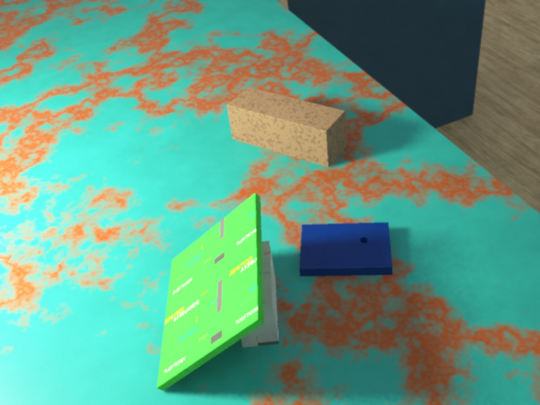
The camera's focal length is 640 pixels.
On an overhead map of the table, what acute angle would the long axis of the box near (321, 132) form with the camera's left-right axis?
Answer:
33°
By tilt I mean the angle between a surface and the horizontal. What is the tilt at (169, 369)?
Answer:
39°
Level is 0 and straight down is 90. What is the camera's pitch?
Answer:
40°
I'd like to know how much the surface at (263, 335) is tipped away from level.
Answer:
90°
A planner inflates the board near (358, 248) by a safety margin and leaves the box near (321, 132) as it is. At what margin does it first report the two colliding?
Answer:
12.0 cm
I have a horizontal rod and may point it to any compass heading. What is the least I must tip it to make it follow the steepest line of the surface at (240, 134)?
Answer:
90°
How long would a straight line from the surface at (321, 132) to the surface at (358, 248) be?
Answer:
17.4 cm
